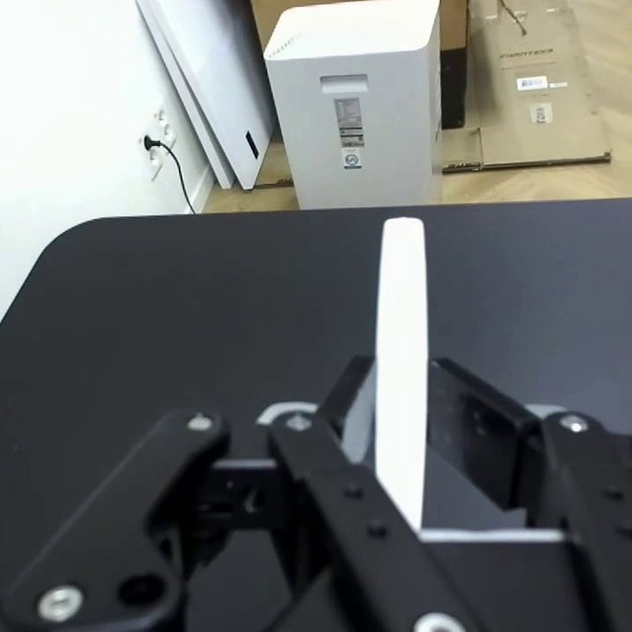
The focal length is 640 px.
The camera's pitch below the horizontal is 48°.
